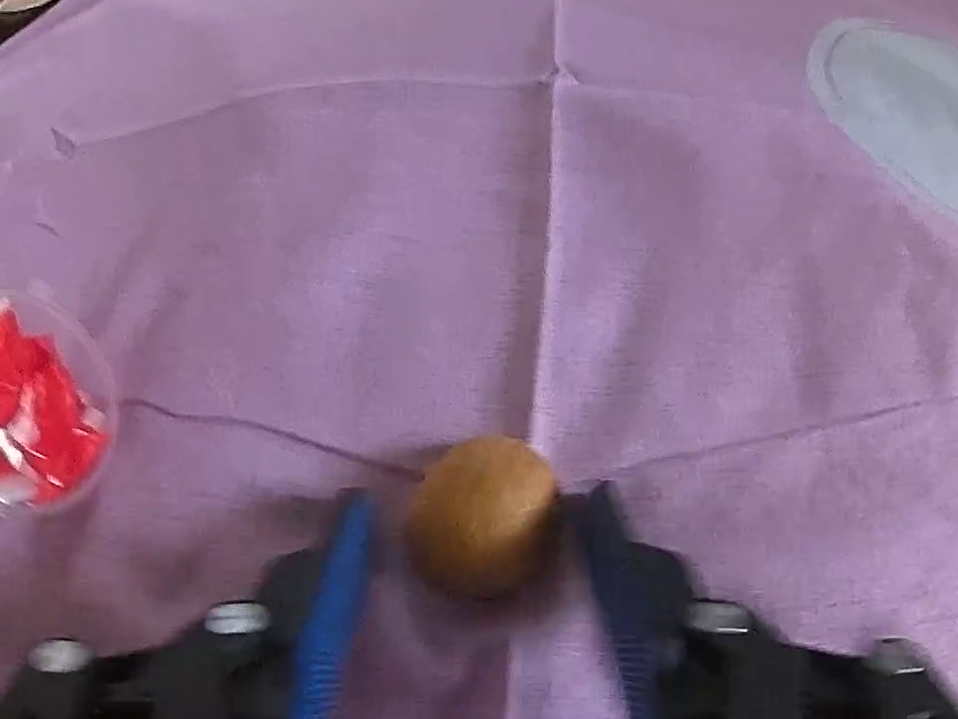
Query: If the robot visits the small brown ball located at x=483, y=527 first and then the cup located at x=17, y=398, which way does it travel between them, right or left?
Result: left
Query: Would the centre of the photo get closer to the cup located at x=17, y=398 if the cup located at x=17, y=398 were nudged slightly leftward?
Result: no
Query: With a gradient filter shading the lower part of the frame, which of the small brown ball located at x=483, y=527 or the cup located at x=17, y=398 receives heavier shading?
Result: the small brown ball
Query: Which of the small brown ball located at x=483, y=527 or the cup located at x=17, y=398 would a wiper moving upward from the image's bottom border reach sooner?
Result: the small brown ball
